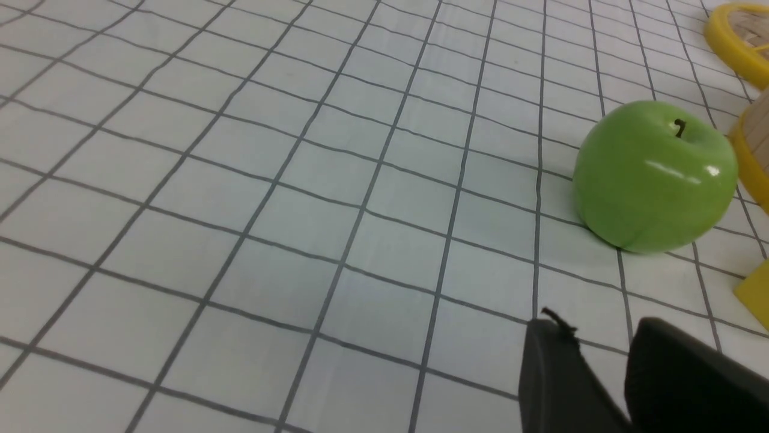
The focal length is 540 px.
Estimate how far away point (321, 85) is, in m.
0.35
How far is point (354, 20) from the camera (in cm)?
42.5
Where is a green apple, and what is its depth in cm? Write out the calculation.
Pixel: (655, 170)
Edges: (615, 245), (689, 114)
Apparent size = √((689 − 615)² + (245 − 114)²) = 150 px
Real size ≈ 7.7 cm
Depth = focal length × real size / apparent size = 540 × 7.7 / 150 = 27.7 cm
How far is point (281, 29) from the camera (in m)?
0.39
